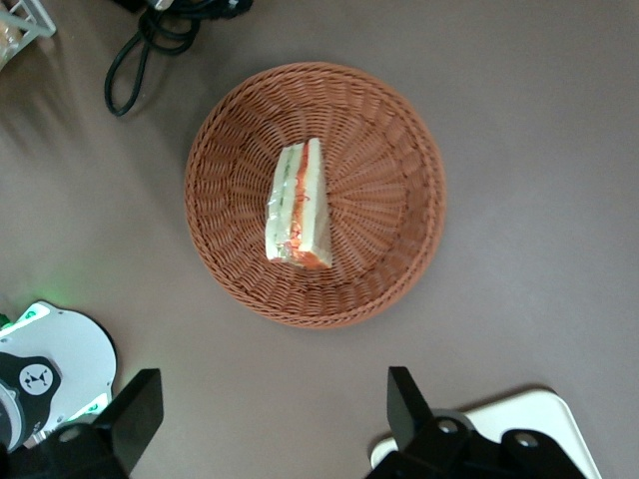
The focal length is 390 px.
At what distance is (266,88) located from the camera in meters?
0.42

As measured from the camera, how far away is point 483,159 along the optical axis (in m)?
0.44

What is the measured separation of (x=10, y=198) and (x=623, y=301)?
2.697 ft

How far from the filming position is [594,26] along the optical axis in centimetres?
40.1

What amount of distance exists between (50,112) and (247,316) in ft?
1.26

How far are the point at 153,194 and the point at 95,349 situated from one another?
9.74 inches

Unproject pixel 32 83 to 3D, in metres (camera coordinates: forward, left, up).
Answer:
(0.518, 0.389, 0.217)

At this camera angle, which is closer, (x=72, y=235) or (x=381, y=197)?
(x=381, y=197)

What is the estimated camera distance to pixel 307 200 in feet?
1.29

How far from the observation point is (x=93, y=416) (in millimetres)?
559

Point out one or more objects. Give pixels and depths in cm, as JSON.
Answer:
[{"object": "round reddish-brown basket", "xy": [384, 200], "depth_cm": 45.6}, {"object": "cream tray", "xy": [544, 409], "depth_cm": 48.7}, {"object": "sandwich", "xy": [298, 205], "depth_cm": 39.2}]

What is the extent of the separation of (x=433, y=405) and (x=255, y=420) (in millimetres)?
256

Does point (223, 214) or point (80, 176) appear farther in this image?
point (80, 176)

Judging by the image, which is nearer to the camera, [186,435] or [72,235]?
[72,235]

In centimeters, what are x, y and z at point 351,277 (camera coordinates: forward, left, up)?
(48.4, -3.7, -4.2)

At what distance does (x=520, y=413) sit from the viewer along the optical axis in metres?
0.49

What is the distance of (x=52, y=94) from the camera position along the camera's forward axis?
51.6cm

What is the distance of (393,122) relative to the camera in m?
0.41
